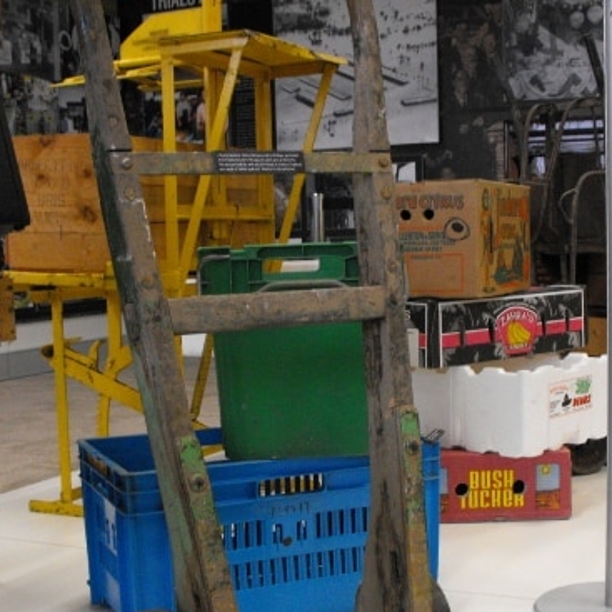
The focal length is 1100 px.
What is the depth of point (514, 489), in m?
3.04
